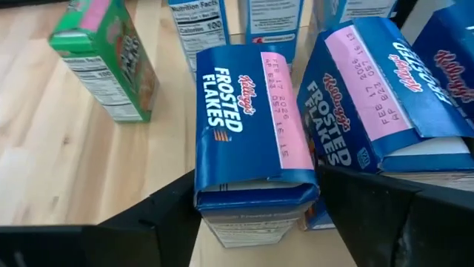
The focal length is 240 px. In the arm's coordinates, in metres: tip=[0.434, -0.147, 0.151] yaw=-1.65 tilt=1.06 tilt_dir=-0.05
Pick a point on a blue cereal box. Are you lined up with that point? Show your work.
Blue cereal box: at (251, 125)
Spot straight below the gripper: (261, 177)
Error right in the image: about -0.004 m
Error up in the image: about -0.001 m
Image right, in the arm's axes = (cos(yaw), sin(yaw)) = (cos(-1.65), sin(-1.65)) = (-0.079, -0.997)
Image up, in the arm's axes = (-sin(yaw), cos(yaw)) = (0.997, -0.079)
Move = error right * image right + error up * image up = -0.004 * (-0.079, -0.997) + (-0.001) * (0.997, -0.079) = (-0.001, 0.004) m
Goal = tip + move = (0.434, -0.147) + (-0.001, 0.004) = (0.433, -0.143) m
Distance to move = sqrt((-0.001)^2 + 0.004^2) = 0.004 m
Lined up (within 0.02 m)? 0.004 < 0.02, so yes
